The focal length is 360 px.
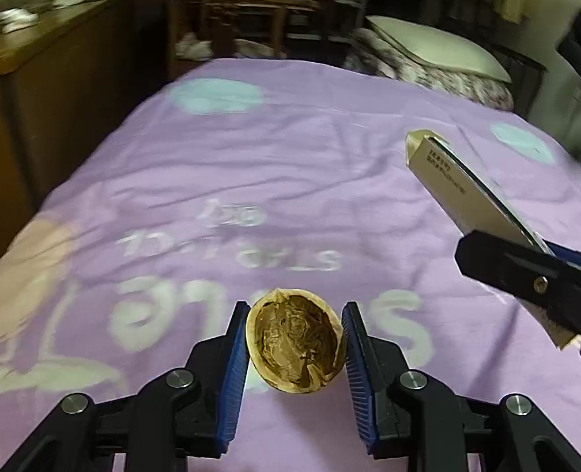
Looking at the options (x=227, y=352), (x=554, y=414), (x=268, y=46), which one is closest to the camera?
(x=227, y=352)

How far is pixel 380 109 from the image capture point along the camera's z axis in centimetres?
58.2

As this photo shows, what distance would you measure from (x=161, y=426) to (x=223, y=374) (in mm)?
24

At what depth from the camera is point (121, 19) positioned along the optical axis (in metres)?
0.800

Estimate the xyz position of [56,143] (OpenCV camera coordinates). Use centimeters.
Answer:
(-30.5, -11.6, 37.8)

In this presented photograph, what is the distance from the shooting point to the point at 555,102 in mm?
1448

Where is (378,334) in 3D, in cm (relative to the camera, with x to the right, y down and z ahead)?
(6.7, 7.5, 25.7)

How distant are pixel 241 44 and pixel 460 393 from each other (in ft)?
4.731

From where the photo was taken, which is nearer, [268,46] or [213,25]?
[213,25]

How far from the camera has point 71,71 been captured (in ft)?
1.379

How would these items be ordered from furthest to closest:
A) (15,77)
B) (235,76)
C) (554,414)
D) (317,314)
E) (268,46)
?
(268,46) → (235,76) → (15,77) → (554,414) → (317,314)

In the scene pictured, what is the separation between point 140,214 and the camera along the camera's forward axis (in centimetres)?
31.5

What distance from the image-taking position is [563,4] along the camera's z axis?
3.834 ft

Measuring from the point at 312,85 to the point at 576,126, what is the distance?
1651mm

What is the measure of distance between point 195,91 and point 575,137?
1876 mm

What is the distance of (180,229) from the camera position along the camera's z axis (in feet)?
1.010

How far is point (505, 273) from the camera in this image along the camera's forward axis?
4.29 inches

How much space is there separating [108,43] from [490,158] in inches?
32.80

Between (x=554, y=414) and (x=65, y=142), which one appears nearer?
(x=554, y=414)

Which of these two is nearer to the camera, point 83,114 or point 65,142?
point 65,142

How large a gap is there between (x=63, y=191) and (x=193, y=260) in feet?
0.626

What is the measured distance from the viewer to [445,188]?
5.20 inches

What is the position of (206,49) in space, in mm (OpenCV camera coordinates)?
(-296, -646, 1094)
